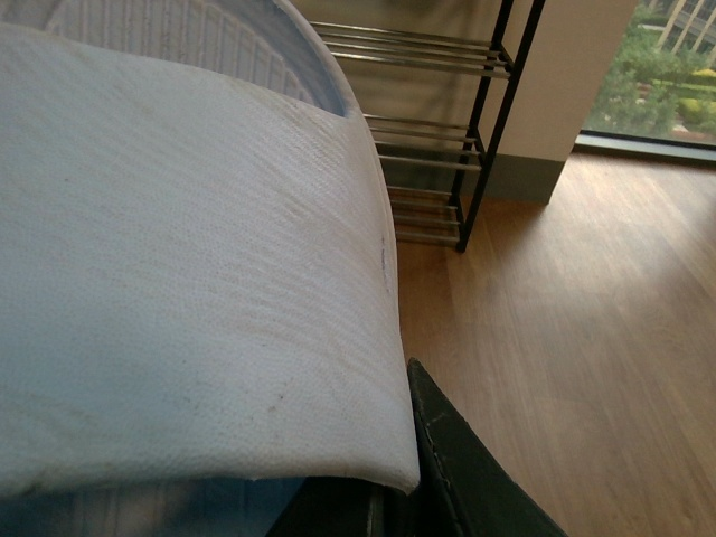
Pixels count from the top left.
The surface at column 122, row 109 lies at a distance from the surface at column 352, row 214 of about 41mm.
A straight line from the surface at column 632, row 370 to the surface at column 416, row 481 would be 805mm long.
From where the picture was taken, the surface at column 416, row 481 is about 68mm away.
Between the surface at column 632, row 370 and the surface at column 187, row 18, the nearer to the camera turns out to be the surface at column 187, row 18.
